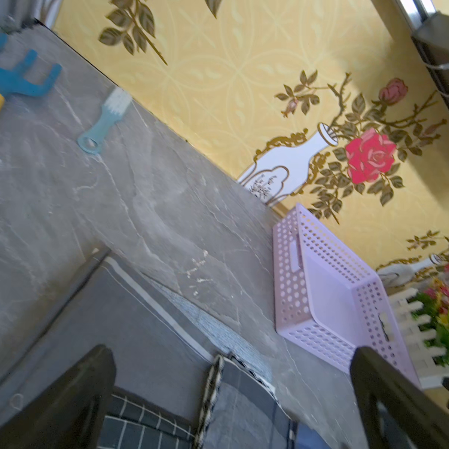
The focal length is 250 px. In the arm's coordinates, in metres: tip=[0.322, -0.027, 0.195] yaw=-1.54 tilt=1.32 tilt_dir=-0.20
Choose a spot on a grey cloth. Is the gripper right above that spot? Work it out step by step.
Grey cloth: pixel (118, 314)
Where the gripper would land: (72, 420)
Gap right in the image: about 0.007 m
Gap up in the image: about 0.078 m
Image right, in the arm's axes = (cos(yaw), sin(yaw)) = (cos(-1.54), sin(-1.54)) = (0.031, -1.000)
Image up, in the arm's axes = (-sin(yaw), cos(yaw)) = (1.000, 0.031)
Move = gap right * image right + gap up * image up = 0.007 * (0.031, -1.000) + 0.078 * (1.000, 0.031) = (0.078, -0.005) m
Target = tip + move = (0.322, -0.027) + (0.078, -0.005) = (0.400, -0.032) m
Length of the move = sqrt(0.078^2 + (-0.005)^2) = 0.078 m
Lined up (within 0.02 m)? 0.078 >= 0.02, so no
